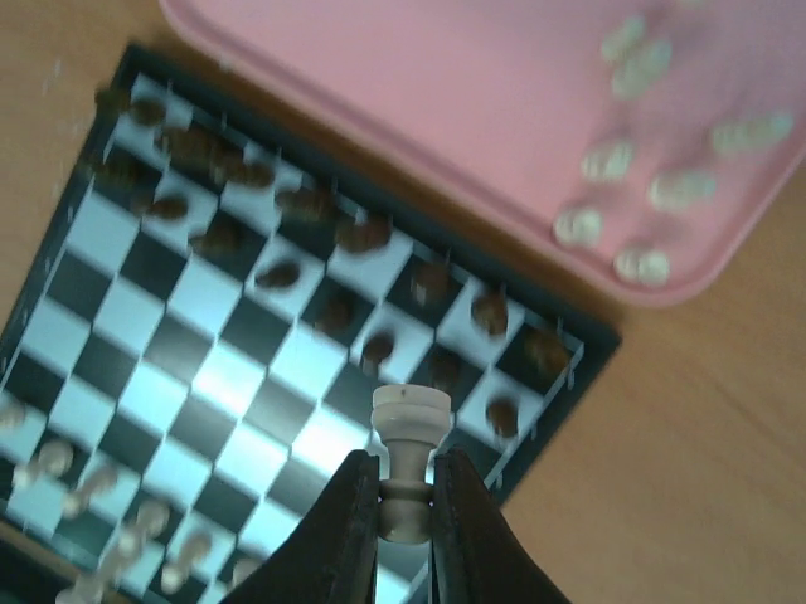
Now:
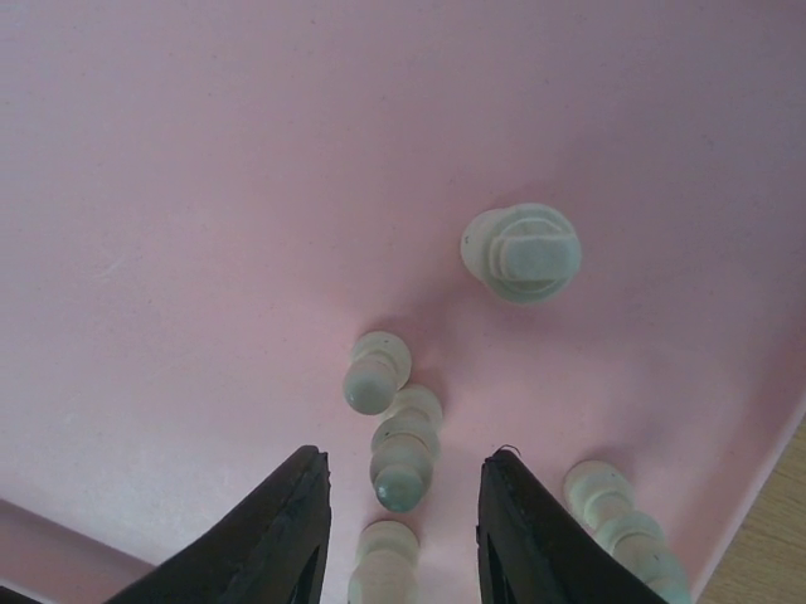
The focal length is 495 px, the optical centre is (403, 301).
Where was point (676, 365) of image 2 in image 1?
[786, 64]
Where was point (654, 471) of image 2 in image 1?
[760, 129]
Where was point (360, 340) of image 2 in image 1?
[607, 32]
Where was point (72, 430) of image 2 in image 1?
[422, 76]
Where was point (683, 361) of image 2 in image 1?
[790, 62]
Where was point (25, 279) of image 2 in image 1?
out of view
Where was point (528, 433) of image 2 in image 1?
[691, 99]
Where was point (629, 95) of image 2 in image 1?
out of view
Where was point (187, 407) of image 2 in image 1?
[495, 66]
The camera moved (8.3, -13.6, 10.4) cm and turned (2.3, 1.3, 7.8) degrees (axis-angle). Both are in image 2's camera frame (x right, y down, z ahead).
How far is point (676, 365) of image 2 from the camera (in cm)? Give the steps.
Match in image 1: (786, 64)
Lens distortion: small
With the camera's turn undone = (786, 64) rotated by (-2.3, -1.3, -7.8) degrees = (728, 45)
Parallax in y = 45 - 365 = -320 px
Pixels from centre = 45 - 301 = -256 px
Depth = (focal length * move down - pixels from centre * move ahead) / parallax = (495 * (-13.6) - (-256) * 10.4) / (-320) = (-6732 - (-2662.4)) / (-320) = -4069.6 / (-320) = 12.7 cm
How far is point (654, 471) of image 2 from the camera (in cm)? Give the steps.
Match in image 1: (760, 129)
Lens distortion: small
With the camera's turn undone = (760, 129) rotated by (-2.3, -1.3, -7.8) degrees = (714, 109)
Parallax in y = 109 - 471 = -362 px
Pixels from centre = 109 - 301 = -192 px
Depth = (focal length * move down - pixels from centre * move ahead) / parallax = (495 * (-13.6) - (-192) * 10.4) / (-362) = (-6732 - (-1996.8)) / (-362) = -4735.2 / (-362) = 13.1 cm
